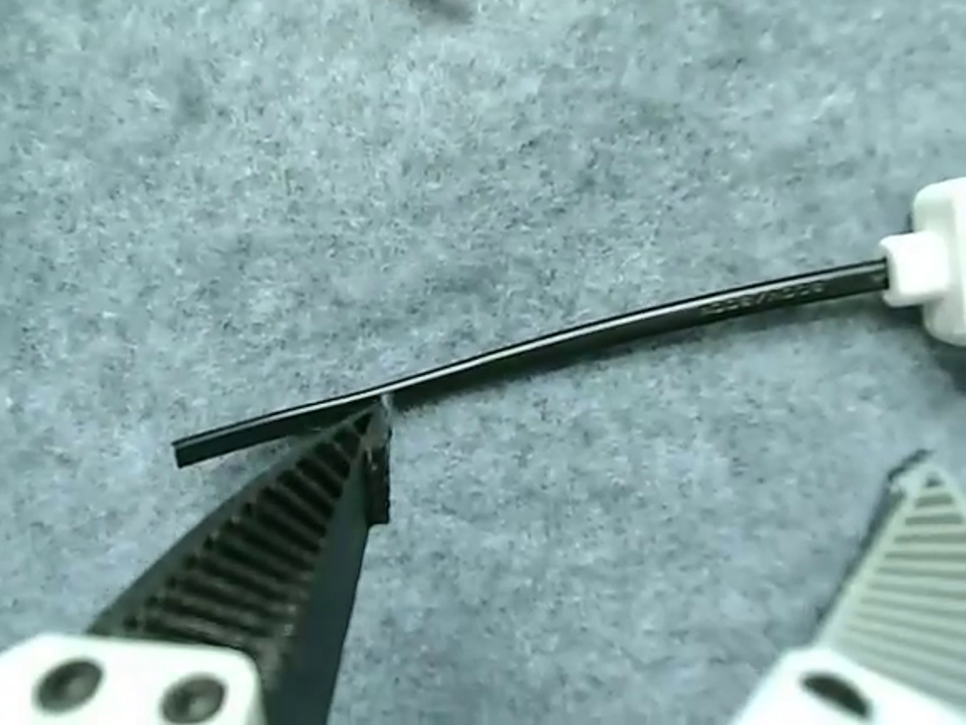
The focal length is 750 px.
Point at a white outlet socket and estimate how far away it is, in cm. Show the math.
Pixel: (946, 257)
Edges: (923, 188), (923, 322)
Size in pixels = 322 - 188 = 134 px
True size ≈ 2.3 cm
Depth = focal length * true size / size in pixels = 750 * 2.3 / 134 = 12.9 cm
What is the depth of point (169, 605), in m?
0.086
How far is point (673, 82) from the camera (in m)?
0.134
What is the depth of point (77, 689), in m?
0.073
